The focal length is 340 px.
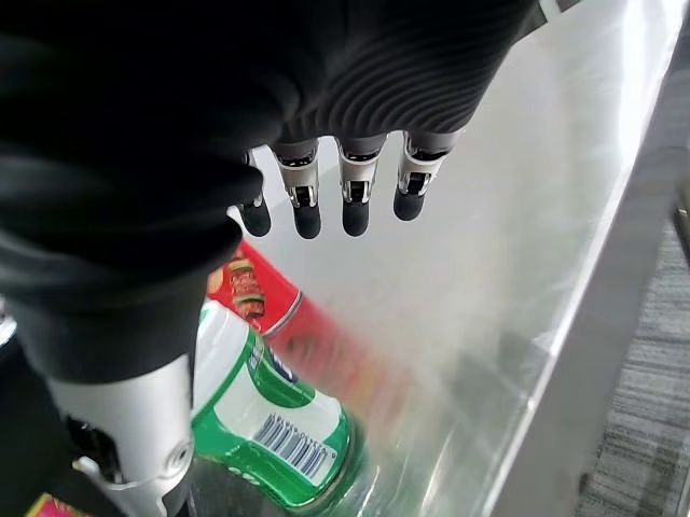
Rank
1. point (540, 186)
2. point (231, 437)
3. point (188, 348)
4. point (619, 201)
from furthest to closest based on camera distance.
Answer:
point (540, 186) > point (619, 201) > point (231, 437) > point (188, 348)

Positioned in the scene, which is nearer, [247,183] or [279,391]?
[247,183]

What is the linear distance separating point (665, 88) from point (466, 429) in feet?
0.950

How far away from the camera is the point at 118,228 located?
0.053 m

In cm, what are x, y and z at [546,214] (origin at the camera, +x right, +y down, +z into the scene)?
(14.7, -4.1, 23.2)

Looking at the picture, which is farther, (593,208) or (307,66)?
(593,208)

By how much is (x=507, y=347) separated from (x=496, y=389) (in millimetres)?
25

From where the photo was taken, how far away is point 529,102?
0.378 m

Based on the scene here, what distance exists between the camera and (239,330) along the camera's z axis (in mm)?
158

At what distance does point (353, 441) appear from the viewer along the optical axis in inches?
7.24

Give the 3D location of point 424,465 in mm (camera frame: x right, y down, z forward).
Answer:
(45, 90, 162)

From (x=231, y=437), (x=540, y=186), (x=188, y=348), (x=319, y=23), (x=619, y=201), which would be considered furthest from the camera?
(x=540, y=186)

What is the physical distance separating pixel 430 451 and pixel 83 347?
0.156 m

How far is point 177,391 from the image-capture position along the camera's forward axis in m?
0.081

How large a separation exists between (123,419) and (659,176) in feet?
0.957

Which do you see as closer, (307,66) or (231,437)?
(307,66)

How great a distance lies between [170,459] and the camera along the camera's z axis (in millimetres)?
93

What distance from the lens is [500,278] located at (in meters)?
0.216

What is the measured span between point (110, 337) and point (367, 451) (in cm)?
16.3

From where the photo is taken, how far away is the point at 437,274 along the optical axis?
0.862 ft

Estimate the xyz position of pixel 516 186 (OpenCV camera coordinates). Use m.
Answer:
(0.153, -0.073, 0.279)

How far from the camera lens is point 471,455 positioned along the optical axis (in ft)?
0.499

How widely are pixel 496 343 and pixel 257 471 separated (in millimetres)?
136
